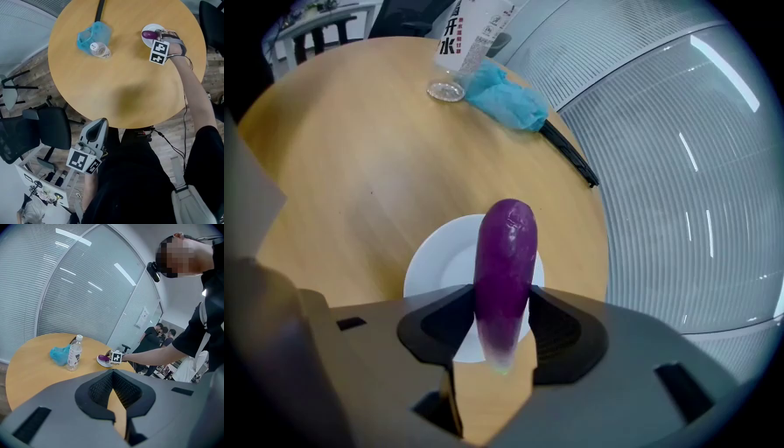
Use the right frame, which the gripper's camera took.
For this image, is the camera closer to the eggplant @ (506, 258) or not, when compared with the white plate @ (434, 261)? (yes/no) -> Yes.
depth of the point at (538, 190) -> About 230 mm.
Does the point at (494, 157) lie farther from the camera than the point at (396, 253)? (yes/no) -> Yes.
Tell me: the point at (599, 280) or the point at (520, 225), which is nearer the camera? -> The point at (520, 225), it seems.
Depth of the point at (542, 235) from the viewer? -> That's 214 mm.
